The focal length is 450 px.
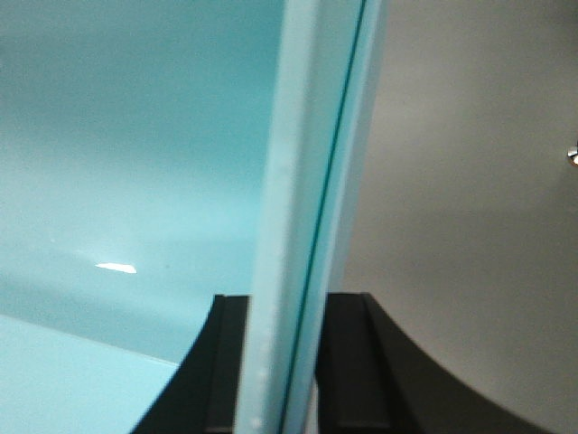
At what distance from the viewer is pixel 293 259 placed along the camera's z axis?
0.265ft

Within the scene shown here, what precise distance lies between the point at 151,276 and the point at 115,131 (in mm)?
66

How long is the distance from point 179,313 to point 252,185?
6.8 centimetres

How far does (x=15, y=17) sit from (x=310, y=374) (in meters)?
0.22

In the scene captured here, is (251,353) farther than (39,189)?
No

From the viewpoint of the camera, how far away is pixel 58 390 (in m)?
0.22

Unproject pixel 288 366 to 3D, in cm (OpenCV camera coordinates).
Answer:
(0.0, 3.1, 8.5)

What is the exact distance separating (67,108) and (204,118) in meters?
0.06

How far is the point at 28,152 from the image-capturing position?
210mm

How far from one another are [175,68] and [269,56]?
0.04 meters

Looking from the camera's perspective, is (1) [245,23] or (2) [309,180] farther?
(1) [245,23]

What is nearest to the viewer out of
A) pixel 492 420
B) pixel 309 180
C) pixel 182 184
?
pixel 492 420

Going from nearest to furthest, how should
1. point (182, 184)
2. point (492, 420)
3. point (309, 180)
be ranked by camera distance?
1. point (492, 420)
2. point (309, 180)
3. point (182, 184)

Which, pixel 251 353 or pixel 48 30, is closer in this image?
pixel 251 353

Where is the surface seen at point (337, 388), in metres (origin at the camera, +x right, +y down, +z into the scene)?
(0.008, 0.033, 0.079)

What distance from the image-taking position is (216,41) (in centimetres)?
20.1

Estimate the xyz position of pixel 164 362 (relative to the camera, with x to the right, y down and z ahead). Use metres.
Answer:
(-0.059, 0.076, 0.214)

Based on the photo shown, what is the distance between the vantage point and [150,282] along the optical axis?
20.5 centimetres

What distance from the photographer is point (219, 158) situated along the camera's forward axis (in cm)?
19.7

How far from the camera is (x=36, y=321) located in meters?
0.22

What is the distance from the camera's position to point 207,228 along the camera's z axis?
0.648 feet

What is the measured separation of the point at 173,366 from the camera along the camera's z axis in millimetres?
217

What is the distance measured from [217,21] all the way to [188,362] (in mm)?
161
